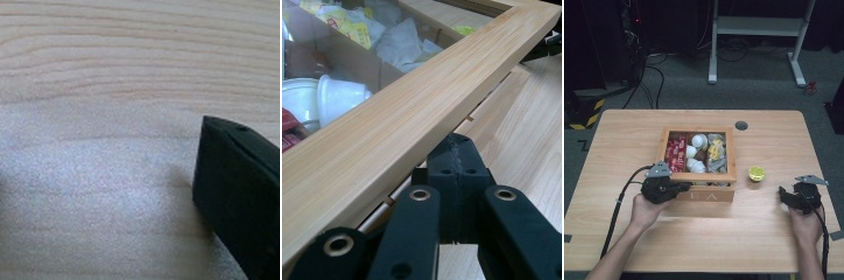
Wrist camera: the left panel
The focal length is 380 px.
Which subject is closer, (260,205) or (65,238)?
(260,205)

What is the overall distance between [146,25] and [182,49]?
16mm

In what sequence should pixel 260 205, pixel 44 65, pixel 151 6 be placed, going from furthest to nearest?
pixel 151 6 → pixel 44 65 → pixel 260 205

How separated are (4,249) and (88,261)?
0.022 m

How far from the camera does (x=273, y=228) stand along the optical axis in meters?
0.073

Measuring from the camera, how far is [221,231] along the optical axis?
8.9 cm

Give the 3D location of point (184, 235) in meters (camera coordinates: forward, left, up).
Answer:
(0.107, -0.011, -0.025)

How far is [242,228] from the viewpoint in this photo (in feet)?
0.268

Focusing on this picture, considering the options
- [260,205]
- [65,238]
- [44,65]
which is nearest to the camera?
[260,205]

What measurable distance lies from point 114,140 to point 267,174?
51 mm

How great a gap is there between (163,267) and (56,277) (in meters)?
0.027

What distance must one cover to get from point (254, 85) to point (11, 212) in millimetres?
89

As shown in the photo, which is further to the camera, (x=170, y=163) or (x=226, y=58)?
(x=226, y=58)

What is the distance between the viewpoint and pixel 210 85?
132mm

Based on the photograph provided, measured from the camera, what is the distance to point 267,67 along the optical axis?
5.50 inches

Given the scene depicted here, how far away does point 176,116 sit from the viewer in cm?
12.4

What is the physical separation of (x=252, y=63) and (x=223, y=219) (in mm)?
70

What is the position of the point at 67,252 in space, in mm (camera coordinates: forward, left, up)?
(98, 19, -29)

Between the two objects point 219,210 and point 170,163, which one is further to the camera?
point 170,163

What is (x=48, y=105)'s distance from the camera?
0.117m

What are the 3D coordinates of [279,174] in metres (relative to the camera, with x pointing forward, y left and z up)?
(0.074, -0.024, -0.006)

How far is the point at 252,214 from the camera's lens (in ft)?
0.257

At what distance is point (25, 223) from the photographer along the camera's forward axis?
0.099 meters
